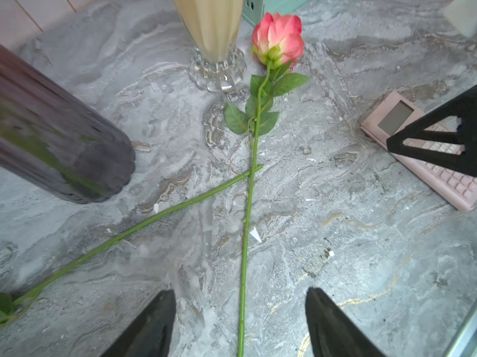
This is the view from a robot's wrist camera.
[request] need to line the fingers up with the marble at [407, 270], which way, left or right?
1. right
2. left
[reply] 1.
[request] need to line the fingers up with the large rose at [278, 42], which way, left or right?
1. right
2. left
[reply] 1.
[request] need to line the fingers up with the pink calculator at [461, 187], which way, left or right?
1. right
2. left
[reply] 1.
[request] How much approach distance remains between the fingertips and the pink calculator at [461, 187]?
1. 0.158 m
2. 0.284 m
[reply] 1.
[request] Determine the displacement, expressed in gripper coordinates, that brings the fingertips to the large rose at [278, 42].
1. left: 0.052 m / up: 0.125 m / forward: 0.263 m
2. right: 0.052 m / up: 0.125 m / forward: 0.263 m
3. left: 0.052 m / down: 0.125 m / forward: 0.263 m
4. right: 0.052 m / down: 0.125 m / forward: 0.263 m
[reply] 2.
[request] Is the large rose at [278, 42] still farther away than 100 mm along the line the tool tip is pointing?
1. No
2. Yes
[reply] 2.
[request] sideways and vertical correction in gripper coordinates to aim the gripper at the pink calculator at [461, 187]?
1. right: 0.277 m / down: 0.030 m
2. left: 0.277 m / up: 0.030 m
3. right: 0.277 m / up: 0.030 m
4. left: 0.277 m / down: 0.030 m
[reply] 1.
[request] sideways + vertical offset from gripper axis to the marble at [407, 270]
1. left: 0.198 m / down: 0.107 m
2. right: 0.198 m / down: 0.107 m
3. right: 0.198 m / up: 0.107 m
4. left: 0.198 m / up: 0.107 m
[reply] 2.
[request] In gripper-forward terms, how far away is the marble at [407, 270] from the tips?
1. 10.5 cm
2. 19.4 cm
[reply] 1.
